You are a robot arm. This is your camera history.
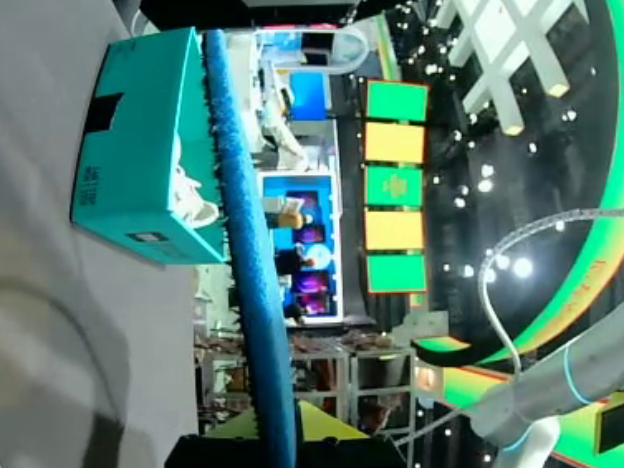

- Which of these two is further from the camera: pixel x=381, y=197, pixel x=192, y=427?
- Pixel x=381, y=197
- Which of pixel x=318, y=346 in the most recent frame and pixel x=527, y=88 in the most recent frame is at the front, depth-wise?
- Pixel x=318, y=346 in the most recent frame
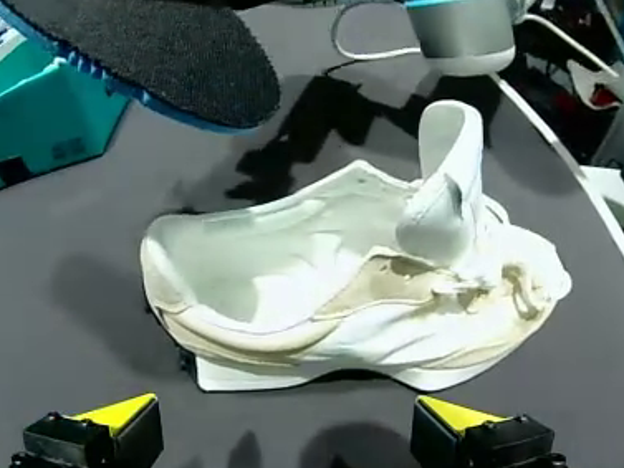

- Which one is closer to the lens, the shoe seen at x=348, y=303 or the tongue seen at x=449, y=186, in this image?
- The tongue
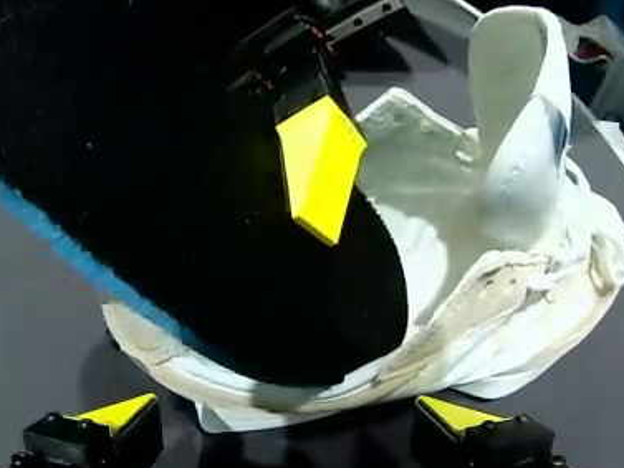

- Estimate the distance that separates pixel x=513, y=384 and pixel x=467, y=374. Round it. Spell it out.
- Five centimetres
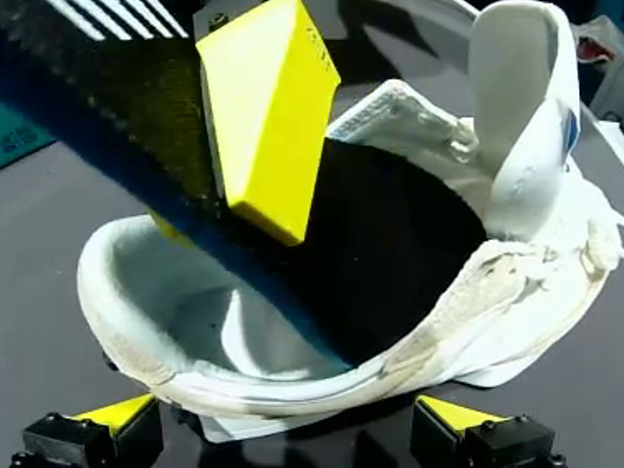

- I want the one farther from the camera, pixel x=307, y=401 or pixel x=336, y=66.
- Pixel x=336, y=66
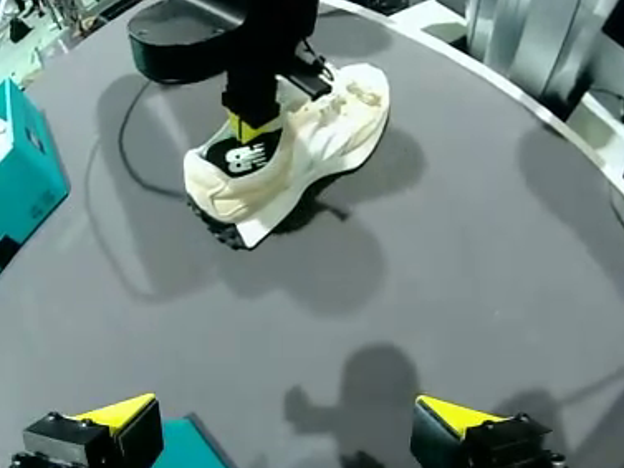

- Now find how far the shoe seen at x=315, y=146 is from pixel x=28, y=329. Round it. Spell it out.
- Forty-six centimetres
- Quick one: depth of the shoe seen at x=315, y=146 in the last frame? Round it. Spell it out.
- Thirty-five centimetres
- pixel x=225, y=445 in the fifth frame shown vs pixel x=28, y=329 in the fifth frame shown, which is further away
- Pixel x=28, y=329 in the fifth frame shown
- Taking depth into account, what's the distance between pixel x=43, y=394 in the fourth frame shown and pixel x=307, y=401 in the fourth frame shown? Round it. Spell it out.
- Twenty centimetres
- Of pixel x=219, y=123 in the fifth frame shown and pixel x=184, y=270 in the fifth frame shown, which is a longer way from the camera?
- Pixel x=219, y=123 in the fifth frame shown
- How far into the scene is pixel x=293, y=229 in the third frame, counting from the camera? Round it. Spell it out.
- Nine centimetres
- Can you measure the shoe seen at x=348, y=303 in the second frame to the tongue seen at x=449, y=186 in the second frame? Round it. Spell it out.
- Seven centimetres
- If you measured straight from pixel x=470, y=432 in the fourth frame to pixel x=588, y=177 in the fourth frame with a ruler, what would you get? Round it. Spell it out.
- Thirty-two centimetres
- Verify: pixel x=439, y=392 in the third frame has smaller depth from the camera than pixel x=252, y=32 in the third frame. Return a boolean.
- False
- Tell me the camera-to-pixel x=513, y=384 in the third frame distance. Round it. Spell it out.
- Fifteen centimetres
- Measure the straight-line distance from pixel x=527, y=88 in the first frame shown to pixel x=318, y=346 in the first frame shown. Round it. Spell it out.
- Five hundred twenty-nine centimetres
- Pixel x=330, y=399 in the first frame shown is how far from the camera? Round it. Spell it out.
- Two hundred thirty-one centimetres
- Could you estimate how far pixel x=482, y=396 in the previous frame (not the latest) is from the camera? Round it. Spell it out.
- Sixteen centimetres
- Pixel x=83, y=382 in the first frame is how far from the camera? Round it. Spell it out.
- Thirty-five centimetres
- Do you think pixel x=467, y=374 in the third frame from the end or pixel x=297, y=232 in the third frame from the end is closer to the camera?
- Pixel x=297, y=232 in the third frame from the end
